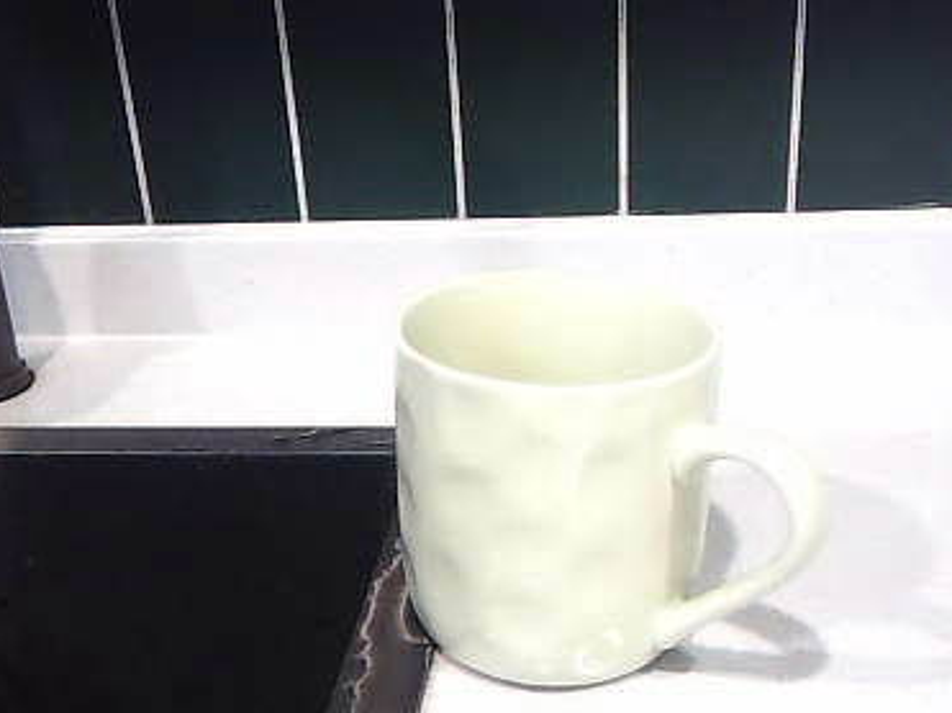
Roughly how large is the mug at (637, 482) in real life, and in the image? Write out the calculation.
Actual size ≈ 11.1 cm
Endpoints: (399, 482), (819, 482)
Size in the image = 819 - 399 = 420 px
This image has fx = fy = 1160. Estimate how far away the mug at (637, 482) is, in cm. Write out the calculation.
Depth = focal length × actual size / size in the image = 1160 × 11.1 / 420 = 30.7 cm
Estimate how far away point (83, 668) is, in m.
0.49
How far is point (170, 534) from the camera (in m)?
0.47
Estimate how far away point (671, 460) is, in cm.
29.4
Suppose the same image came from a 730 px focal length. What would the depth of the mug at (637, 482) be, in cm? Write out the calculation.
Depth = focal length × actual size / size in the image = 730 × 11.1 / 420 = 19.3 cm
